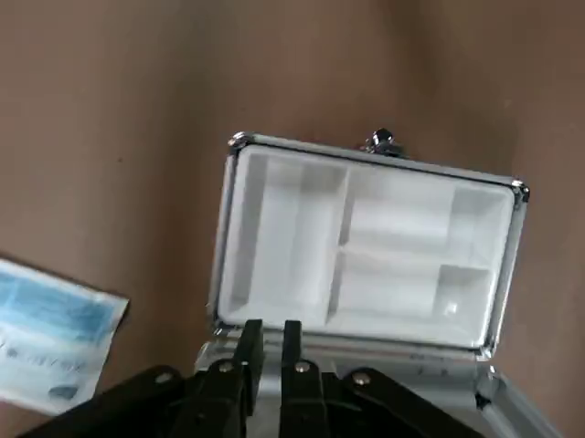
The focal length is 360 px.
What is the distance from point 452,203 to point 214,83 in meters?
0.266

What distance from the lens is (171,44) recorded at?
14.20 inches

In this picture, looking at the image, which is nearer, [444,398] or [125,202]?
[444,398]

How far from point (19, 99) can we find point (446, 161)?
17.94 inches

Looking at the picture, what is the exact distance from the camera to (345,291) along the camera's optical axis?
1.064 feet

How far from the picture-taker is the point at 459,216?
12.76 inches

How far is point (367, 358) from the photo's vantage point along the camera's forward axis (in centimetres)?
29.3

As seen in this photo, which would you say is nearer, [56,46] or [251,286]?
[251,286]

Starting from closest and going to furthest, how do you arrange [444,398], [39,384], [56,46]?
[444,398]
[56,46]
[39,384]

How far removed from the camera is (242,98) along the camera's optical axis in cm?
37.4

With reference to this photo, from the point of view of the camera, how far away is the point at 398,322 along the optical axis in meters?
0.324

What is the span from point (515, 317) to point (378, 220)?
0.262 meters

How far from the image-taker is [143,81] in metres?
0.361

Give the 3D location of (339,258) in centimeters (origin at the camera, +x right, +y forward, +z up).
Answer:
(4.1, 32.0, -3.1)

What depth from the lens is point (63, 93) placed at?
1.162 feet

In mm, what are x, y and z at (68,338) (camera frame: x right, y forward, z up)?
(-239, 371, -122)

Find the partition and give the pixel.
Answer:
(366,251)

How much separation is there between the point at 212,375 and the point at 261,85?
332 mm
